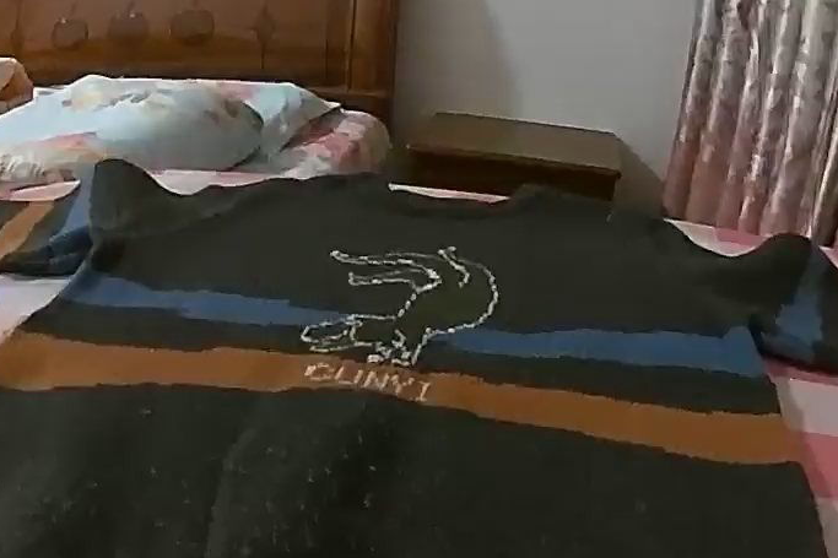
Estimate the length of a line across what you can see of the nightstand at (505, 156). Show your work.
Physical size ≈ 48.4 cm
Opposite edges: (406, 144), (621, 171)
Size in pixels = √((621 - 406)² + (171 - 144)²) = 217 px
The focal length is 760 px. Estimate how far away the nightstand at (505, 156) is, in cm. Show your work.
Distance from the camera = focal length × physical size / size in pixels = 760 × 48.4 / 217 = 169.5 cm
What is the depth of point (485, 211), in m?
0.582
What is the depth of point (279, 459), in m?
0.306
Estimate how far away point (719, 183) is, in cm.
139.7
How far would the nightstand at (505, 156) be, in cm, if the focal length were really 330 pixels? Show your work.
Distance from the camera = focal length × physical size / size in pixels = 330 × 48.4 / 217 = 73.6 cm
